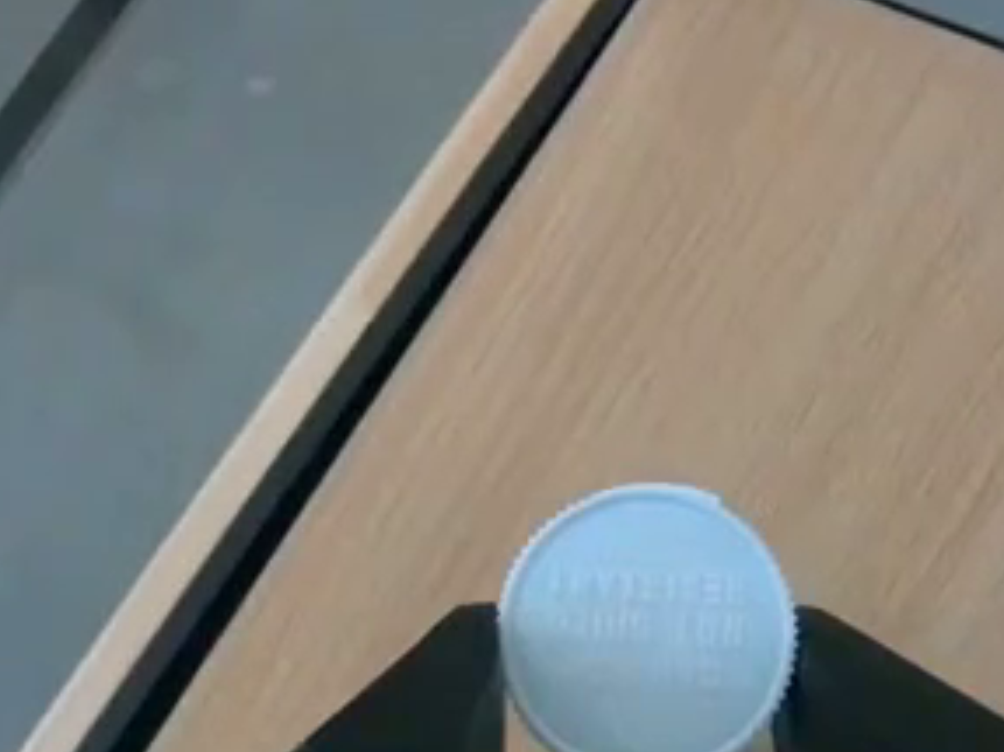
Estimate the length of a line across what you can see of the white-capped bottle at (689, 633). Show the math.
Actual span ≈ 2.6 cm
Edge pixels: (498, 633), (795, 633)
Apparent span = 795 - 498 = 297 px
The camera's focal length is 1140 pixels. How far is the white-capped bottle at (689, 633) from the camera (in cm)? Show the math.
Distance = focal length × actual span / apparent span = 1140 × 2.6 / 297 = 10.0 cm
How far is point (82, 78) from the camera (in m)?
1.425
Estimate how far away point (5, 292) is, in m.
1.370
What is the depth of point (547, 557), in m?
0.101
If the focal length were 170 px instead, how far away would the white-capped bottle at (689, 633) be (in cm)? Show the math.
Distance = focal length × actual span / apparent span = 170 × 2.6 / 297 = 1.5 cm
